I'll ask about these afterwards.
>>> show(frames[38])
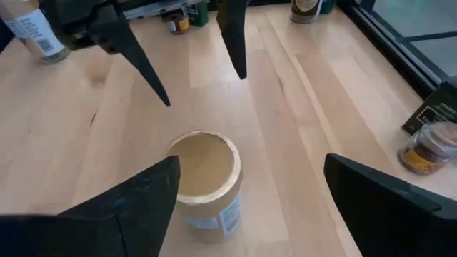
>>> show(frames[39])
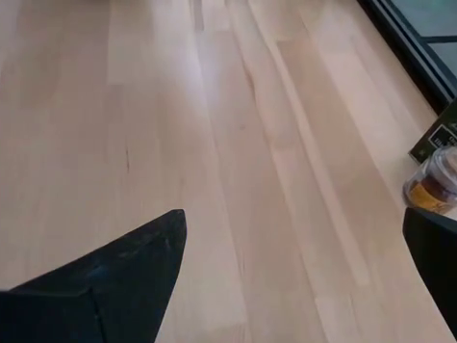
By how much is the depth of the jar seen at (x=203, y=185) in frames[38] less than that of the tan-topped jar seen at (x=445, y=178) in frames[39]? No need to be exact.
7 cm
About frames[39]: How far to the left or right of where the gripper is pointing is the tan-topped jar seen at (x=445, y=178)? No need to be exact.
Right 12 cm
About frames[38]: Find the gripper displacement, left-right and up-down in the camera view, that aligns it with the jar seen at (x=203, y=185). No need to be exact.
Left 3 cm, then down 3 cm
